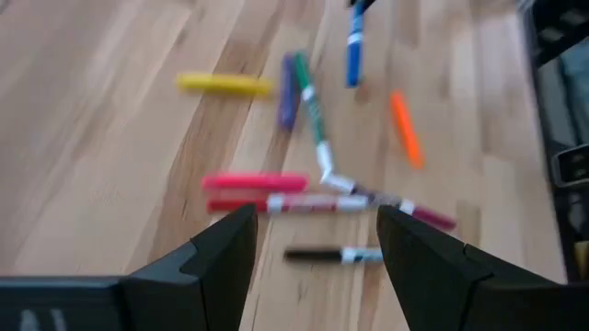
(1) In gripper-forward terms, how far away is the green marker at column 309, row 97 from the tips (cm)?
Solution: 20.9
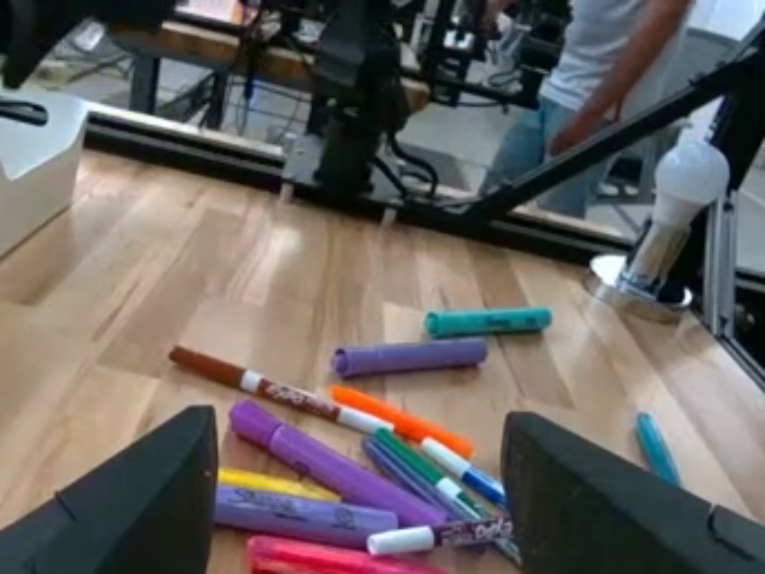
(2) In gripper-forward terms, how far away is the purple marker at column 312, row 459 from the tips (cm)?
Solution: 21.5
